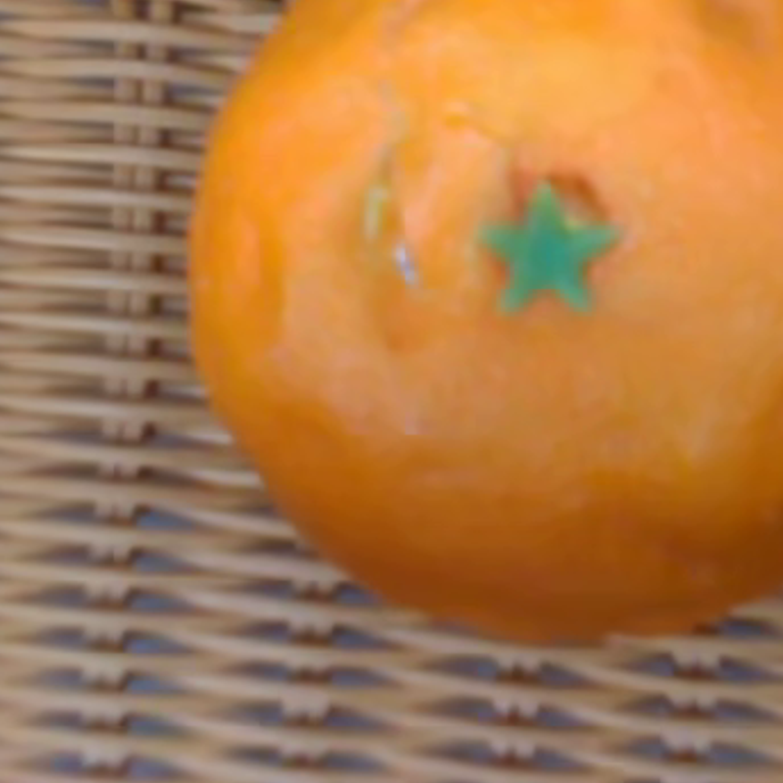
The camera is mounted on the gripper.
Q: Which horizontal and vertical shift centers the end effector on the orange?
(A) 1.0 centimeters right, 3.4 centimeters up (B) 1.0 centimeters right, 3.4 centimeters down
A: A
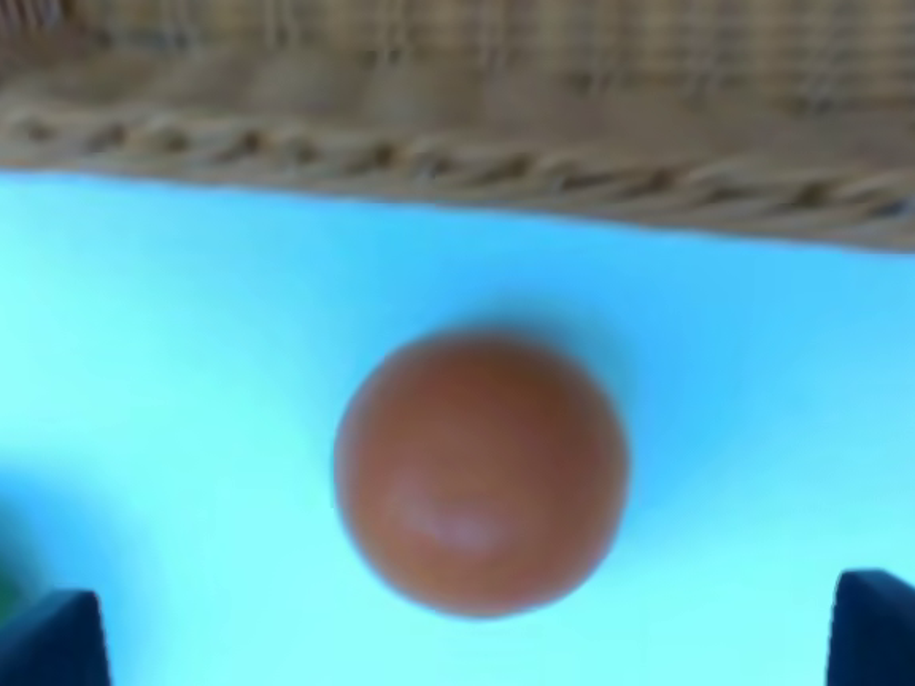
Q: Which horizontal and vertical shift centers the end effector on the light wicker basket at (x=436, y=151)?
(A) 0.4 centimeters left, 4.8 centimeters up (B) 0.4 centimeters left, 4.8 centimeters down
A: A
